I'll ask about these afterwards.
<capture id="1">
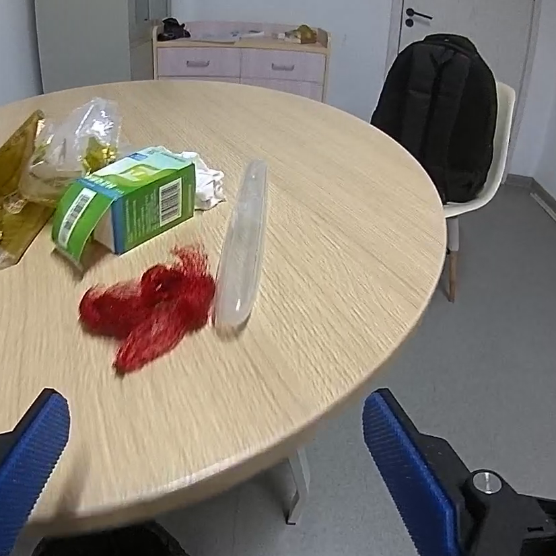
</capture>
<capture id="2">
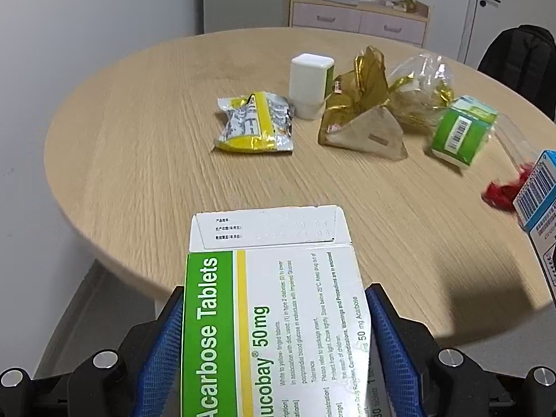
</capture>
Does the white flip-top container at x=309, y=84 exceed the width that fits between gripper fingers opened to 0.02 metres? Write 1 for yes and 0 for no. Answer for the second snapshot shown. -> 1
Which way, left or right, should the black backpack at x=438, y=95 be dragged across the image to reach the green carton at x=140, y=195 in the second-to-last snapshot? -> left
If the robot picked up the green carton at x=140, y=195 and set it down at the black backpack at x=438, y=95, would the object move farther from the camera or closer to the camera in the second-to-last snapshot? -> farther
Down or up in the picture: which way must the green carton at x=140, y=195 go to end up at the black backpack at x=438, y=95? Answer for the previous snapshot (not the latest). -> up
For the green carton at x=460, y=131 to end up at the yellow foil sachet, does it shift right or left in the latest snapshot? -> left
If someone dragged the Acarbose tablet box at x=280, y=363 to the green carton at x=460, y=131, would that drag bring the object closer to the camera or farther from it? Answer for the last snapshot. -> farther
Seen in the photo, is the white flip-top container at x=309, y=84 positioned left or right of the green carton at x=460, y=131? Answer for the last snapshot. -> left
